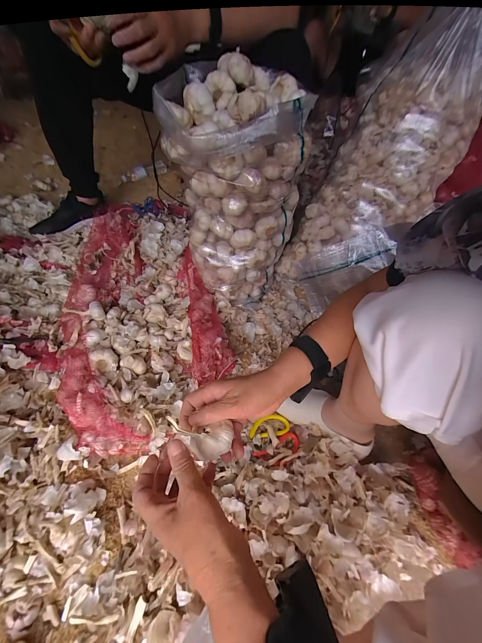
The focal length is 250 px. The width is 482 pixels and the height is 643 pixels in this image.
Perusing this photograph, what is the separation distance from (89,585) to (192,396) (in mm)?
396

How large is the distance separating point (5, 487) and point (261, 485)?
1.576 feet

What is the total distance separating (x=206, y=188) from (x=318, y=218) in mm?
380

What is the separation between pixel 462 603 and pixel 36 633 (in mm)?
591

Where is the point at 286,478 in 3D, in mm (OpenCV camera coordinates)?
(92, 319, 518)

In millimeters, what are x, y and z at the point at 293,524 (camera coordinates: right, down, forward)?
(99, 379, 475)

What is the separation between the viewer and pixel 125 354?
608 millimetres

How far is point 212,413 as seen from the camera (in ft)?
1.013

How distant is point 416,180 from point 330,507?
79.3cm

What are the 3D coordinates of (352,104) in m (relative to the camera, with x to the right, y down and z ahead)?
(0.884, -1.717, 2.016)

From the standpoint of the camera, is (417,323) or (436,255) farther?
(436,255)

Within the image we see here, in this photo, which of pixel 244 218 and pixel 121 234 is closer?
pixel 244 218

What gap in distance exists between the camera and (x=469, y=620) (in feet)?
0.511

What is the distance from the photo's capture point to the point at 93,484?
50.1 centimetres

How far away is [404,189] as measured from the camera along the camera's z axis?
666 mm

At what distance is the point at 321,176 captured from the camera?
1.511 meters

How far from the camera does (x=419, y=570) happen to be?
468 millimetres

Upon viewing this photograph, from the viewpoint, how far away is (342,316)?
1.204 feet

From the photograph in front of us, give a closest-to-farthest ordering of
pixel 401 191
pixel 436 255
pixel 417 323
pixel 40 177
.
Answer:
pixel 417 323
pixel 436 255
pixel 401 191
pixel 40 177

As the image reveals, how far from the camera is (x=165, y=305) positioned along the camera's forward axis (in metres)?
0.742

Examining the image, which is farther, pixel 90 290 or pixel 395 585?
pixel 90 290

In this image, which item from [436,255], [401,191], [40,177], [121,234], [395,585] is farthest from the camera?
[40,177]

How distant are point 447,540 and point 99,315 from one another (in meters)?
0.814
